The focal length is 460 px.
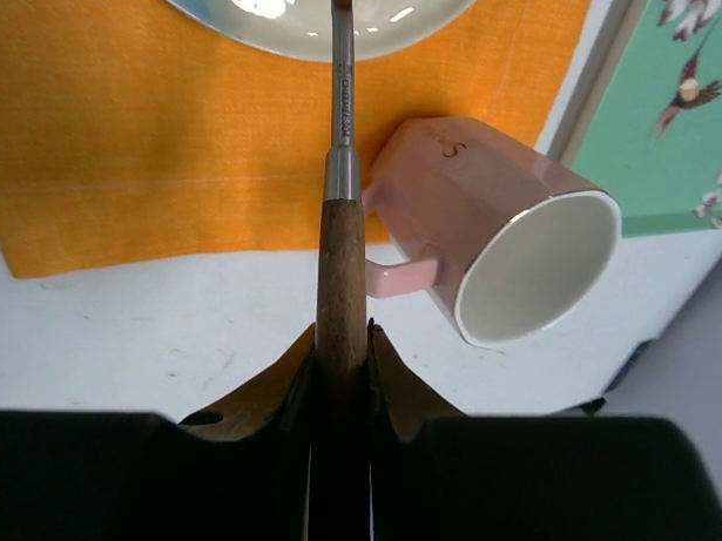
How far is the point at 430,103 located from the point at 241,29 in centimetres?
10.4

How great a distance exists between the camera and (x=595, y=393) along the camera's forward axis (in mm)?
639

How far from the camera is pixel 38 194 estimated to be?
19.3 centimetres

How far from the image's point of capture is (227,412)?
0.247 feet

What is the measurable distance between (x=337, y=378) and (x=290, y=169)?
15.7 cm

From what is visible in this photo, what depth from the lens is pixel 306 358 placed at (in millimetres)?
107

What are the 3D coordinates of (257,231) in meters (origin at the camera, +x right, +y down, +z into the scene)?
(-0.056, -0.021, 0.250)

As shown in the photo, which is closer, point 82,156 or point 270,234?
point 82,156

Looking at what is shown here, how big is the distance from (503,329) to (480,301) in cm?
1.7

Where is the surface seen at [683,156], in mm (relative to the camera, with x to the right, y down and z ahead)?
(263, -93, 369)

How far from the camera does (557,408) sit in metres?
0.62

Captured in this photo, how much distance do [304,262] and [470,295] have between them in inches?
4.59

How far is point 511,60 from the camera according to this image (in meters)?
0.25

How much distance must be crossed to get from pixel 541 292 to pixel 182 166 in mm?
179

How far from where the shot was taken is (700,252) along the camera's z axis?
495mm

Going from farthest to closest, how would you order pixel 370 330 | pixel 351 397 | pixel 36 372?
pixel 36 372
pixel 370 330
pixel 351 397

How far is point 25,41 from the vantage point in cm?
16.4

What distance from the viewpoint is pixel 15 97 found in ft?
0.56

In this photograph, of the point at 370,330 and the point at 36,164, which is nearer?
the point at 370,330

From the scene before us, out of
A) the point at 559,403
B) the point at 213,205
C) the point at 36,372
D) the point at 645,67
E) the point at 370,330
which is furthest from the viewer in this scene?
the point at 559,403

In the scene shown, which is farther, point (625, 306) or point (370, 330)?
point (625, 306)

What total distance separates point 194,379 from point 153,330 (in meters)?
0.06

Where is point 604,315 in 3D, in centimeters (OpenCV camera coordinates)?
(26.5, 4.9, 49.5)
